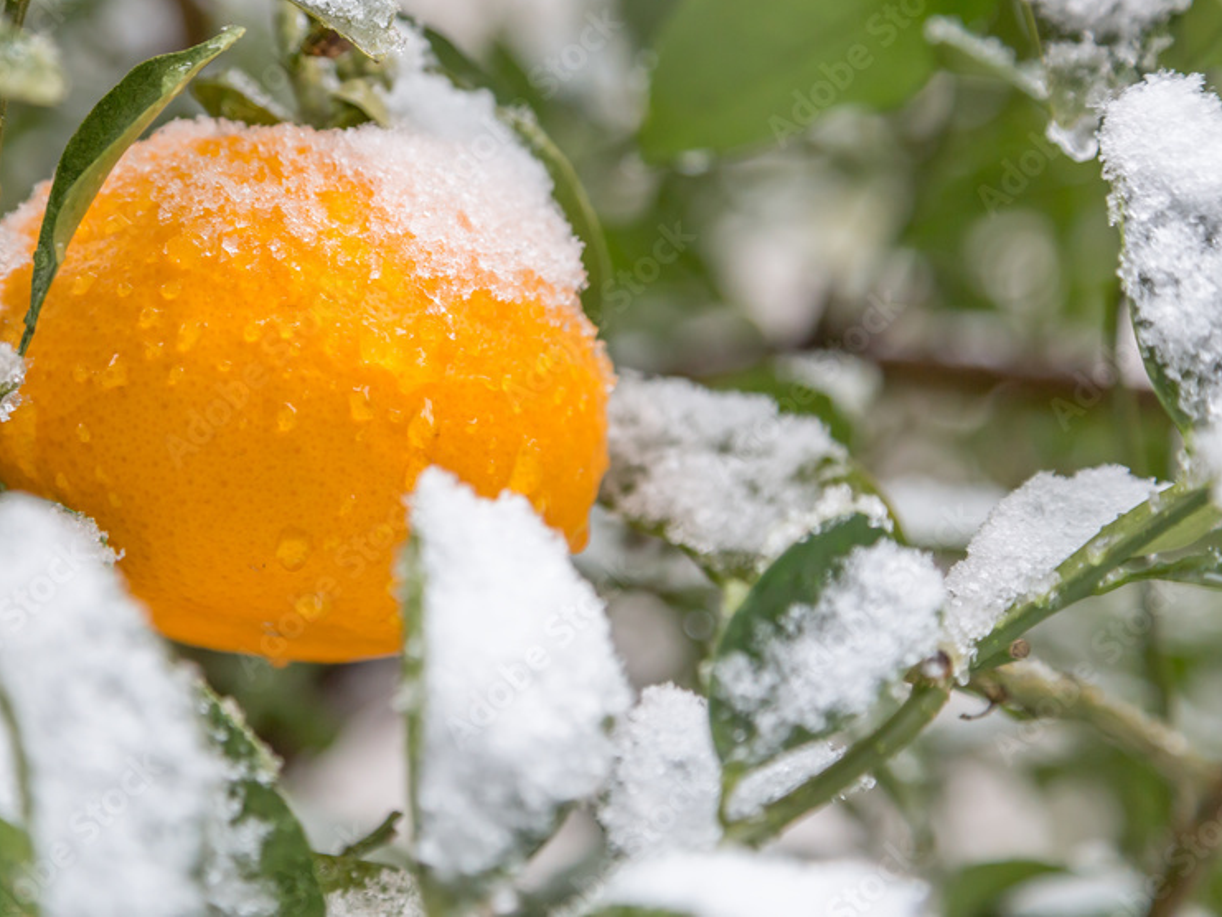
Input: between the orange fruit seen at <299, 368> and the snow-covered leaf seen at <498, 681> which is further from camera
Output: the orange fruit
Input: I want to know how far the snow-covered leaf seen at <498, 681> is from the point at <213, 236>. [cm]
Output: about 6.5 cm
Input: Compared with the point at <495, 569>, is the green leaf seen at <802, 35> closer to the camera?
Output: nope
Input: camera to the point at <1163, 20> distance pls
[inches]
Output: about 8.6 in
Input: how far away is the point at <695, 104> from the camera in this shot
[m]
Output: about 0.273 m
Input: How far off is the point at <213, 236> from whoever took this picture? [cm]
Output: about 19.2 cm
